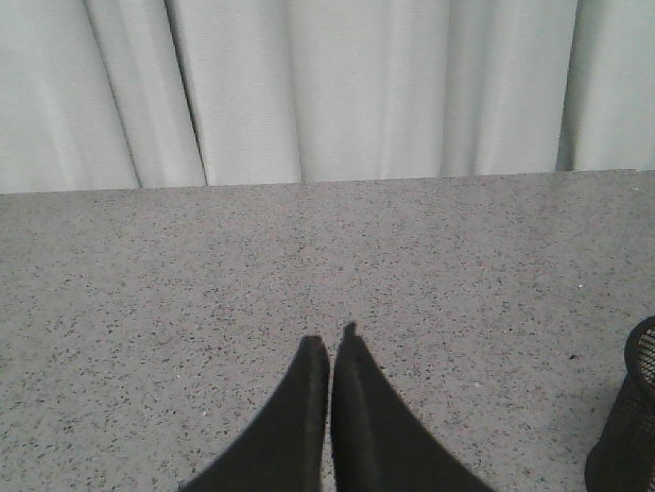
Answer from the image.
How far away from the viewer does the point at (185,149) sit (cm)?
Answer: Around 54.4 centimetres
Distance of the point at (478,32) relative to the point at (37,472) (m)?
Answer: Around 0.510 metres
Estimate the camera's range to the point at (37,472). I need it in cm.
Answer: Around 30.5 centimetres
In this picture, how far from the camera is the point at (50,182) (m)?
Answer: Around 0.565 metres
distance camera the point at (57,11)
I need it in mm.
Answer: Around 466 millimetres
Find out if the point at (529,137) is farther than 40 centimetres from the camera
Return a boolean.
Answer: True
